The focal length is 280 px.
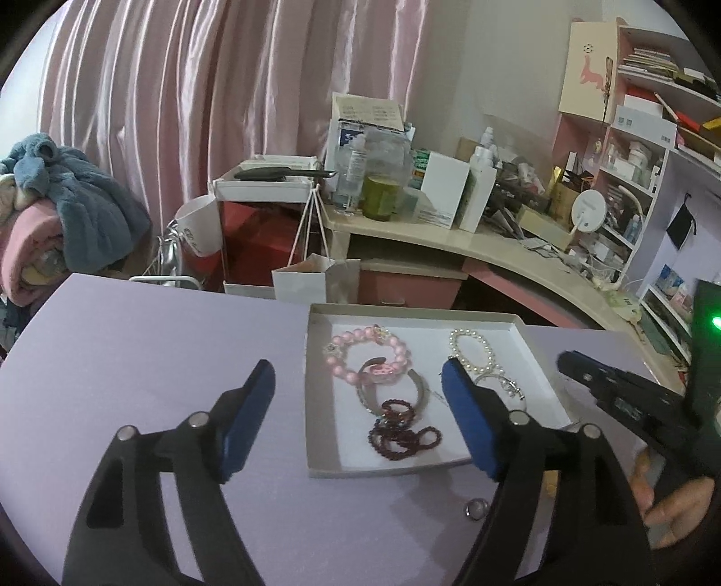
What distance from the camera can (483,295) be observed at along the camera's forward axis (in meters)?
0.762

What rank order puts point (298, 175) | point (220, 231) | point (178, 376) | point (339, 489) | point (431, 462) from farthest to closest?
point (298, 175) > point (220, 231) > point (178, 376) > point (431, 462) > point (339, 489)

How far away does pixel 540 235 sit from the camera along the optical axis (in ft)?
2.625

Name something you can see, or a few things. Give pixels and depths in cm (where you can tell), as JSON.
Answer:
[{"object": "small silver ring", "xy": [476, 508]}, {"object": "pearl bracelet", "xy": [473, 347]}, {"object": "pink bead bracelet", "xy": [339, 359]}, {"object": "silver bangle", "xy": [422, 388]}, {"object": "paper bag", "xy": [311, 280], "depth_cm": 55.8}, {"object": "dark red bead string", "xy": [401, 433]}]

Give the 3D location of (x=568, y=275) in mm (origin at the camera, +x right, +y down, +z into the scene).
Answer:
(641, -58, 669)

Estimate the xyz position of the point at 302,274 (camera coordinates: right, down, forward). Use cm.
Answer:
(-11.5, -4.1, 55.3)

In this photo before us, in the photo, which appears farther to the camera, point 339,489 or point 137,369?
point 137,369

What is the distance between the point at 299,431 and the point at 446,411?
144mm

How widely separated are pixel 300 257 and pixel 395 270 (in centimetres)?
23.9

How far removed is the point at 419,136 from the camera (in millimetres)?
856

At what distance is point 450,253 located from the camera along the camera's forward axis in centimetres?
77.2

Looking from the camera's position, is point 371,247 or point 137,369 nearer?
point 137,369

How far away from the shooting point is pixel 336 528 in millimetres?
149

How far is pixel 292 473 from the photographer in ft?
0.594

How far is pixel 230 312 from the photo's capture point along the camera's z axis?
0.312 metres

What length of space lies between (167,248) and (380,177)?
58.6 cm

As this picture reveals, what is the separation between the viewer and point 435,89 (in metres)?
0.742

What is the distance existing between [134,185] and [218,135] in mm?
404
